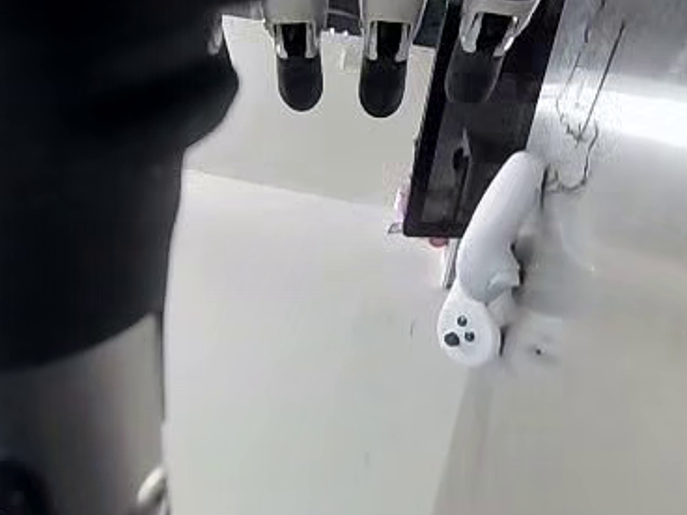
1. Find the difference in distance from the camera, the point at (137, 512) versus the point at (126, 200).
About 0.9 inches further away.
2. Estimate how far from the lens the point at (51, 458) is.
Roughly 2.7 inches.
3. The point at (12, 355) is how far from the camera?
It's roughly 2.4 inches from the lens.
4. How much distance separates the camera from the point at (109, 383)?
Close to 2.7 inches.
5. What distance is the point at (109, 280) from the camera at?
The depth is 2.4 inches.
6. How far away does the point at (224, 88) sit from the point where this was shot?
It's 2.3 inches away.
